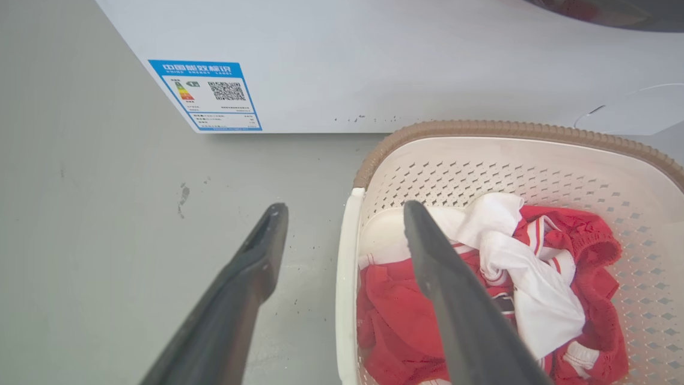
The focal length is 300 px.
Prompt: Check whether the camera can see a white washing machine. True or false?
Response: true

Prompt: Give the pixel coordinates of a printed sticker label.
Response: <205, 94>

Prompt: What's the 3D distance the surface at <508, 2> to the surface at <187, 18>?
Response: about 0.217 m

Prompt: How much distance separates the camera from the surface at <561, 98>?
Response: about 0.277 m

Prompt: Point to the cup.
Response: I don't see any cup in this image.

